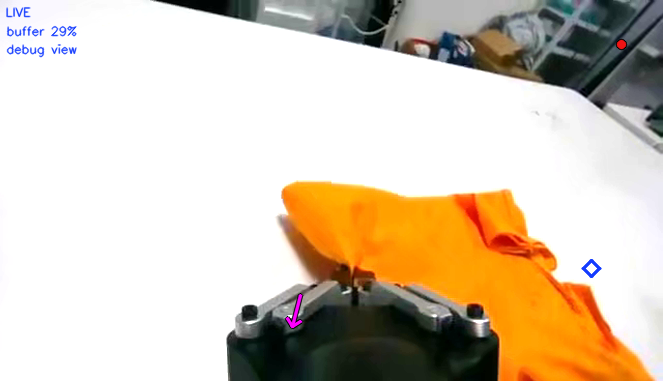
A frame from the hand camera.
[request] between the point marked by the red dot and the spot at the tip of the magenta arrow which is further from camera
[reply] point marked by the red dot
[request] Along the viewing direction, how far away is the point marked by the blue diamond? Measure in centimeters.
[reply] 36.9
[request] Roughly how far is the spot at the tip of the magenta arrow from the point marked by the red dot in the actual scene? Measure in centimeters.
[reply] 332.2
